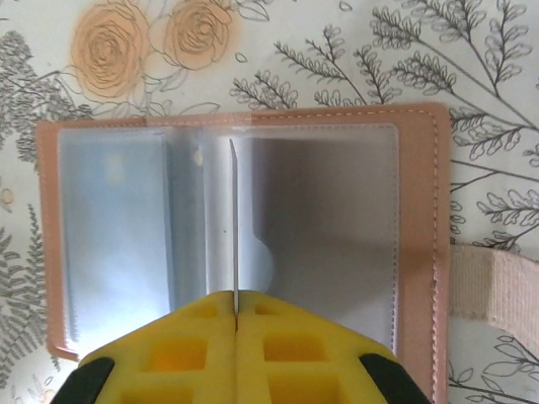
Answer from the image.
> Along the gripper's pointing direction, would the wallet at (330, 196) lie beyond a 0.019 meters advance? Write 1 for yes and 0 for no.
1
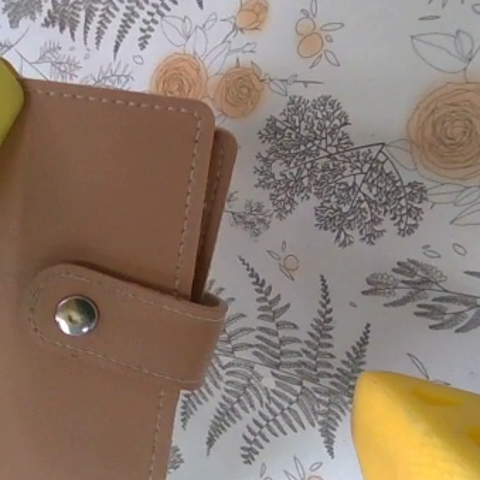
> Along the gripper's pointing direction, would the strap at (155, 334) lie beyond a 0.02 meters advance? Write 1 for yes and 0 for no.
1
